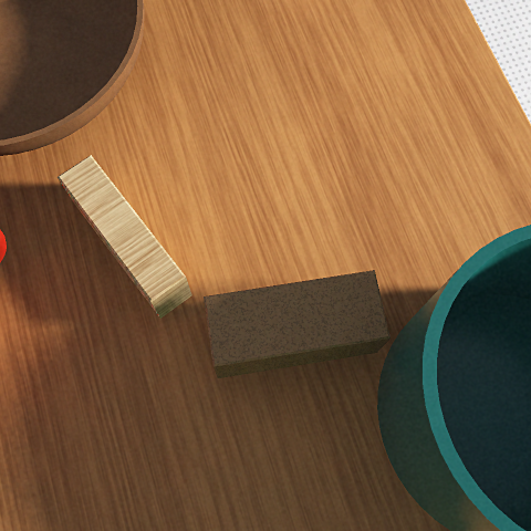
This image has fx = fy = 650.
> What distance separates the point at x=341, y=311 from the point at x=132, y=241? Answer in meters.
0.091
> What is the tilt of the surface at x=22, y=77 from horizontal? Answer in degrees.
0
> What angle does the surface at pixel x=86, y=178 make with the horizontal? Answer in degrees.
0
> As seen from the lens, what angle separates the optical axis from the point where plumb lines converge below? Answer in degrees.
18
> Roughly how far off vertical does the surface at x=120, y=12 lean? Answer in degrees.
51
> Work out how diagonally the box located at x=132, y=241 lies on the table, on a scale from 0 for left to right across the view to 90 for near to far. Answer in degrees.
52
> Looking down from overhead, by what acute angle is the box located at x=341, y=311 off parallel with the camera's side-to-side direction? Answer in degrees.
9
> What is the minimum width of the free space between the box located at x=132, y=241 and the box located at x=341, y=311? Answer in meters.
0.012
